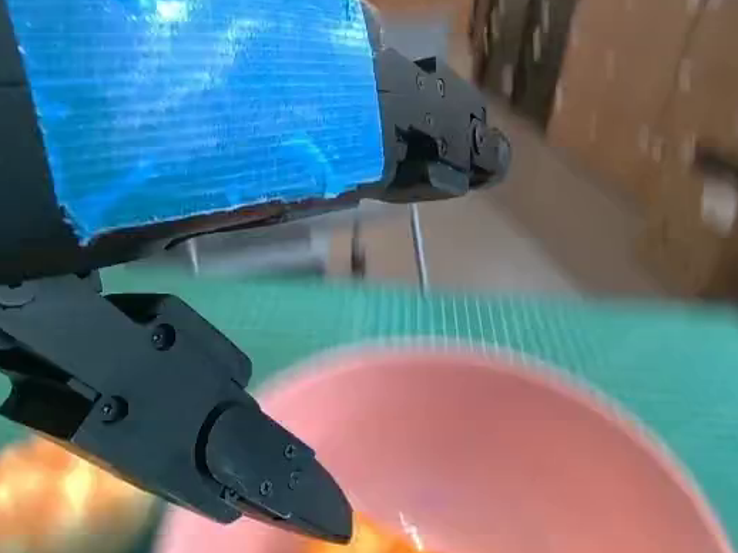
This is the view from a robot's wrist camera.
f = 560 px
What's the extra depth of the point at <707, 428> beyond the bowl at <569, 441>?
10.9 centimetres.
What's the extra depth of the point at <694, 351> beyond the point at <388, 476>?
17.0 centimetres.
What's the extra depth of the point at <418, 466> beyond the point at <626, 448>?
4.0 centimetres.
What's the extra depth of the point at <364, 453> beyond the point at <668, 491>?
4.6 centimetres.
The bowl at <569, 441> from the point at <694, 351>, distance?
25.7 centimetres.
